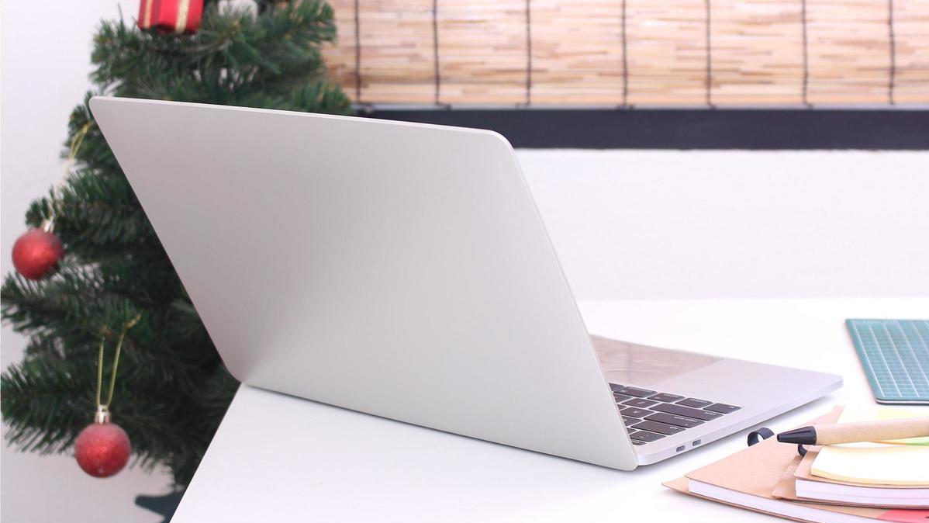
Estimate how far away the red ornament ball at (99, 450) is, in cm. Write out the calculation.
Edges: (74, 449), (131, 450)
Actual span ≈ 6.9 cm
Span in pixels = √((131 - 74)² + (450 - 449)²) = 57 px
Focal length ≈ 1020 px
Distance = focal length × actual span / span in pixels = 1020 × 6.9 / 57 = 123.5 cm
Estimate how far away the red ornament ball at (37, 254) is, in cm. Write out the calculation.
Edges: (37, 227), (37, 280)
Actual span ≈ 7.2 cm
Span in pixels = 280 - 227 = 53 px
Distance = focal length × actual span / span in pixels = 1020 × 7.2 / 53 = 138.6 cm
